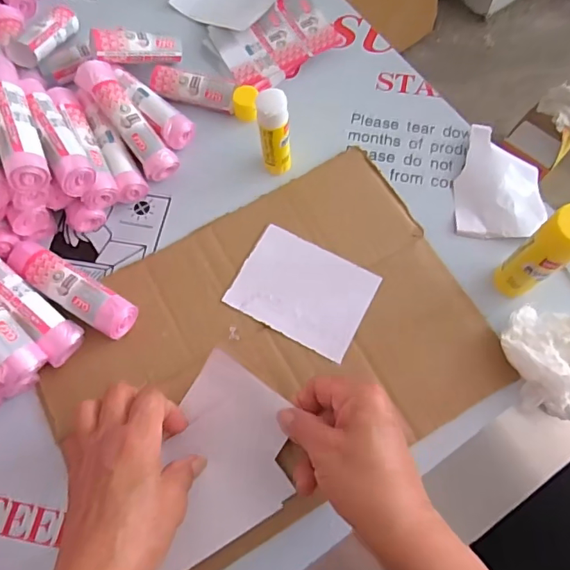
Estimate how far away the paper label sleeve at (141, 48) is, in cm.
47.0
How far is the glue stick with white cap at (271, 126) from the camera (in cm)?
41.3
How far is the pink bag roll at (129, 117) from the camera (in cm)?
44.3
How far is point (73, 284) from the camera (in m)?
0.39
